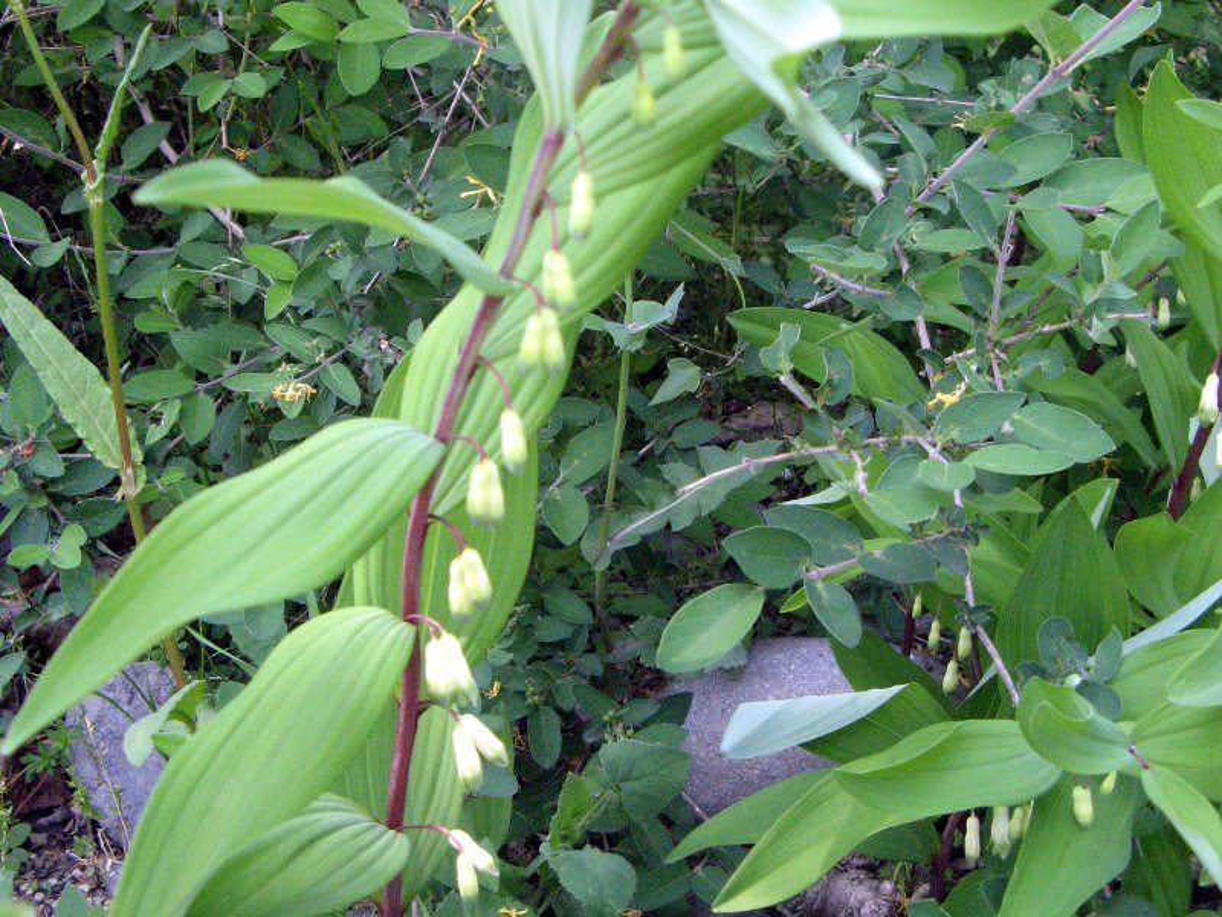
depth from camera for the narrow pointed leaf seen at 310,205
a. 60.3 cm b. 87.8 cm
a
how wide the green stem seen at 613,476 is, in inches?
0.2 in
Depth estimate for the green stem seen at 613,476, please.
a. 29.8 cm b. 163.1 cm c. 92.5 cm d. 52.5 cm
c
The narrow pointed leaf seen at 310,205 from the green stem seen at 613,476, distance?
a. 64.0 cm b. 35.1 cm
b
